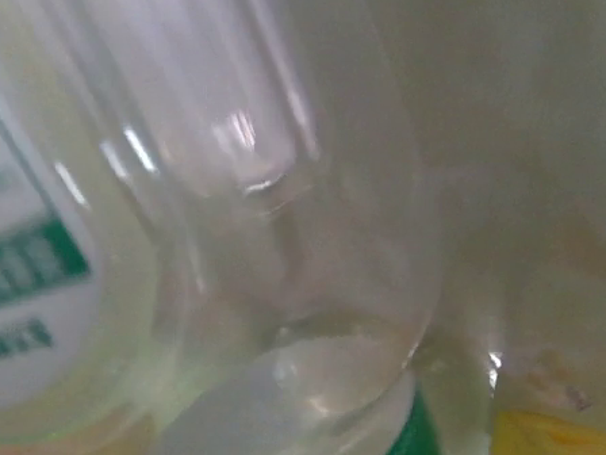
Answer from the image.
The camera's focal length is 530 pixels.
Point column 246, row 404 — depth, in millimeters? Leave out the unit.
102
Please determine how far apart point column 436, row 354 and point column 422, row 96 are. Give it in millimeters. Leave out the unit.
44
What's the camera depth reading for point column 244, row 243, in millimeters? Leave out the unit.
97
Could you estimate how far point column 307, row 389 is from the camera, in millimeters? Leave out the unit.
101
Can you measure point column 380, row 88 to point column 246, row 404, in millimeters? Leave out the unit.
63
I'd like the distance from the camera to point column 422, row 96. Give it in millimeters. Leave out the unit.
78
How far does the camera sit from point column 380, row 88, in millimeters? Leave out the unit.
80
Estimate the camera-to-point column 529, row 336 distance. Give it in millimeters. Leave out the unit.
86
